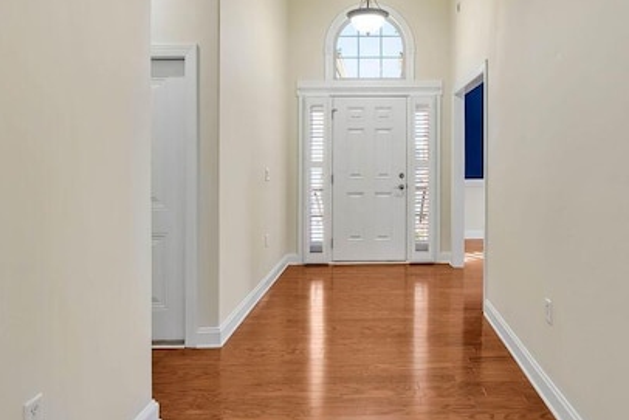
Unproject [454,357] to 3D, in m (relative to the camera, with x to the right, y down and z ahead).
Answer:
(0.88, 0.91, 3.02)

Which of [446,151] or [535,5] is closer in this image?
[535,5]

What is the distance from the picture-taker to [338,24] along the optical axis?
560 centimetres

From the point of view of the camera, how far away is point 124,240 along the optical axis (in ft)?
7.10

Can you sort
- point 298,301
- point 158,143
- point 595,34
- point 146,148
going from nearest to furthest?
point 595,34 < point 146,148 < point 158,143 < point 298,301

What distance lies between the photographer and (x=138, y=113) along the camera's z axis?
224 centimetres

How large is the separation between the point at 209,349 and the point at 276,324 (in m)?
0.59

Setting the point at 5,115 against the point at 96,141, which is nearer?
the point at 5,115

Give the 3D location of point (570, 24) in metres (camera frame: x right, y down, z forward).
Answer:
(1.15, -0.84, 2.01)

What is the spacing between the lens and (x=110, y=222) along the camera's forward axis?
6.72ft

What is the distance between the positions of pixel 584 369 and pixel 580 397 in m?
0.14

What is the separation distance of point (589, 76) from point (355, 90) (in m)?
3.90

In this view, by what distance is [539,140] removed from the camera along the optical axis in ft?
8.11

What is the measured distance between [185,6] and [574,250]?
8.91 feet

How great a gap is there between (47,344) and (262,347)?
5.79 ft

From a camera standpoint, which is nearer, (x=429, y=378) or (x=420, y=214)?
(x=429, y=378)

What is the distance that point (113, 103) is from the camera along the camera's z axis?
6.68ft

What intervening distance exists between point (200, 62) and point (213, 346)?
1.83 m

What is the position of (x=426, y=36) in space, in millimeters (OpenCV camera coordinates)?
(1316, -2030, 5452)

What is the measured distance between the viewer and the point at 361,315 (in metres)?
3.93

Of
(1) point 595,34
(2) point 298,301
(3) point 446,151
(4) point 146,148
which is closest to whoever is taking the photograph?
(1) point 595,34

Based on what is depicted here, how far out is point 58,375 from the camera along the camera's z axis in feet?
5.78

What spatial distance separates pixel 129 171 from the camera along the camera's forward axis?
2.18 meters
